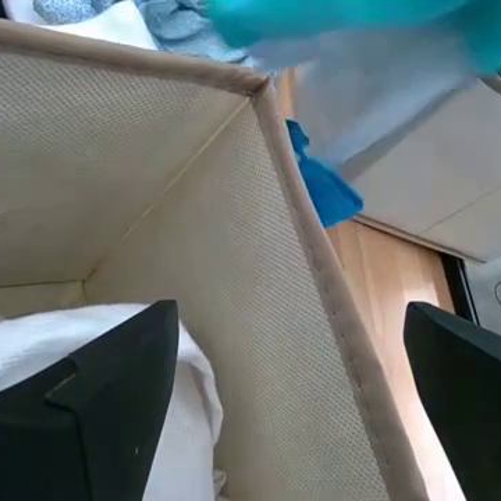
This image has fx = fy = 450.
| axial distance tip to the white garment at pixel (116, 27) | 21 centimeters |
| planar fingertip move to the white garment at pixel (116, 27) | 9 centimeters left; 9 centimeters up |
